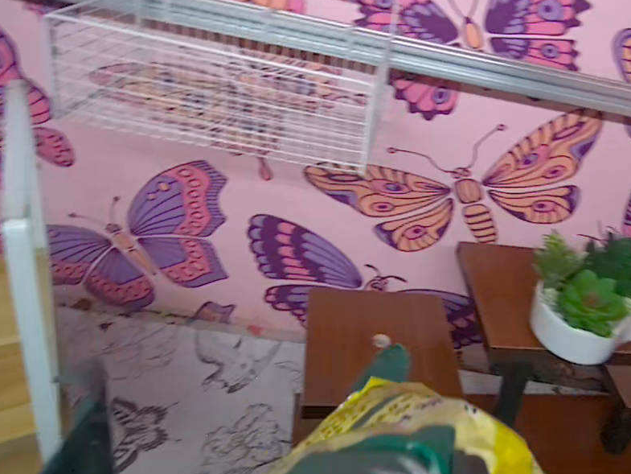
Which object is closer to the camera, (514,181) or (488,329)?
(488,329)

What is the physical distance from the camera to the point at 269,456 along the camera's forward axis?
65.1cm

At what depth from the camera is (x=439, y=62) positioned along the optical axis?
57.7cm

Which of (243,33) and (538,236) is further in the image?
(538,236)

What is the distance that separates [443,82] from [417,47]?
5.9 centimetres

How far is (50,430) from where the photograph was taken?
16.07 inches

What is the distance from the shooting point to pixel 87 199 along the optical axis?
31.16 inches

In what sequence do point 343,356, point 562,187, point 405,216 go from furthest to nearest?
point 405,216 → point 562,187 → point 343,356

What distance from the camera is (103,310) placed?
0.854 m

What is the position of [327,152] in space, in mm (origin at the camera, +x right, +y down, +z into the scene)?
(20, -100, 688)

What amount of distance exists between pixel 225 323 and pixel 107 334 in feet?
0.467

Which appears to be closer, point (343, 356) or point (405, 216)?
point (343, 356)

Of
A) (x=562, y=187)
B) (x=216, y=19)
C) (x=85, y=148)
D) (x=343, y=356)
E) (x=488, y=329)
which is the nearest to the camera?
(x=488, y=329)

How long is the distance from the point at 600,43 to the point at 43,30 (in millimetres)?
626

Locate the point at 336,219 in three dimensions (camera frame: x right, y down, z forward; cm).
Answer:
(3.3, -2.4, 72.7)

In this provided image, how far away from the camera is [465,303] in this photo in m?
0.752

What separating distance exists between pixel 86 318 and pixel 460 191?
1.682ft

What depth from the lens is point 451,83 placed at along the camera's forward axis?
608 millimetres

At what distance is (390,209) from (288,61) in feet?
0.696

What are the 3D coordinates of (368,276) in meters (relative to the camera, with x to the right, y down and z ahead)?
(0.078, 0.049, 0.760)

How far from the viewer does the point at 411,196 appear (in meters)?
0.690

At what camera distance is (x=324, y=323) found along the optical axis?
574 mm

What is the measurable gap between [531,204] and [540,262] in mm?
226
